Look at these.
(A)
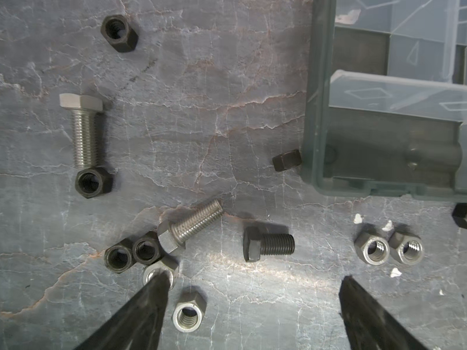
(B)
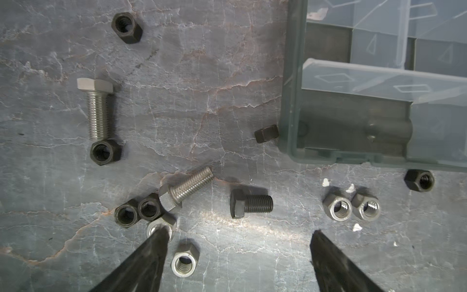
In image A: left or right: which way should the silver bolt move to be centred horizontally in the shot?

Right

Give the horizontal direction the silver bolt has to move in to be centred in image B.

Right

